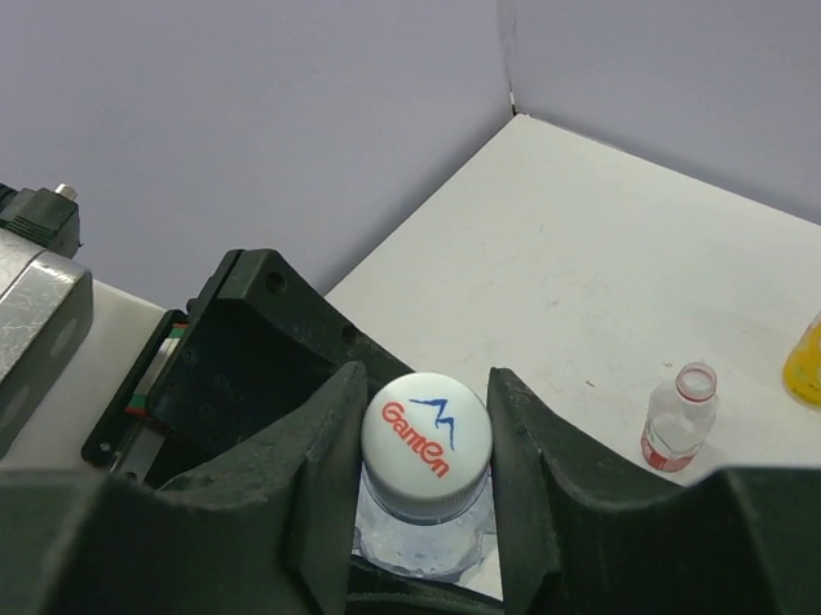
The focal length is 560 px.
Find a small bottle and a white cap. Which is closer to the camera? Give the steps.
Small bottle: at (682, 408), depth ≈ 48.5 cm
White cap: at (427, 421), depth ≈ 13.1 cm
Depths: 13.1 < 48.5
Answer: white cap
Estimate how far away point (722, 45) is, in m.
0.640
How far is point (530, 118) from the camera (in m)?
0.960
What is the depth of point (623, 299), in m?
0.720
